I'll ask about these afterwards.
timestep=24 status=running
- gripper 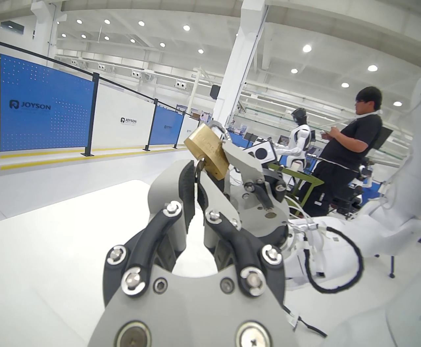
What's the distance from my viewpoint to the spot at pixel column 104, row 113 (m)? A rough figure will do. 2.3
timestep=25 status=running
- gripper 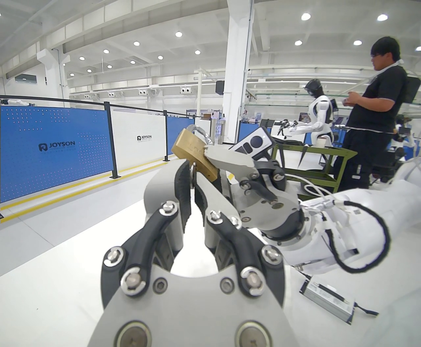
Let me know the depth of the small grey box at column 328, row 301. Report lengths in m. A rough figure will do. 0.8
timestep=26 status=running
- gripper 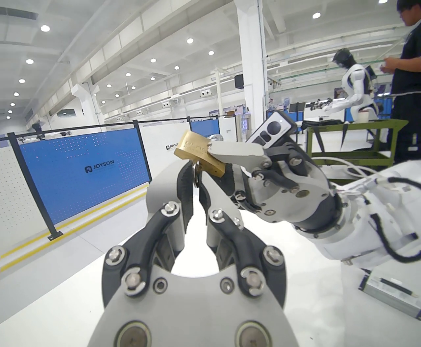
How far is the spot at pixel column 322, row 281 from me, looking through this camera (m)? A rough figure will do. 0.3
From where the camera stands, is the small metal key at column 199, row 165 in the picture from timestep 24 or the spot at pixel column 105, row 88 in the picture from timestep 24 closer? small metal key at column 199, row 165 in the picture from timestep 24
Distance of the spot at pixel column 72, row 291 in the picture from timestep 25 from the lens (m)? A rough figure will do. 0.3
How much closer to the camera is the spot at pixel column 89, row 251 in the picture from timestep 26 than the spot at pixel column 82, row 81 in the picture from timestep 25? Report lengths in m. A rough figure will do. 6.1
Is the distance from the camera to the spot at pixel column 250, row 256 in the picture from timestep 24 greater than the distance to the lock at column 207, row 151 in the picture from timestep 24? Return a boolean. false
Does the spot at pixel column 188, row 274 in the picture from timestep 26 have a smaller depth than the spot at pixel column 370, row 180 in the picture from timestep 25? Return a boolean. true
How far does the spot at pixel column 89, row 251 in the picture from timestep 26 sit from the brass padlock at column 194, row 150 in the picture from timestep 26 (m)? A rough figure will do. 1.7
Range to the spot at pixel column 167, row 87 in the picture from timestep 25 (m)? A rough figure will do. 6.9
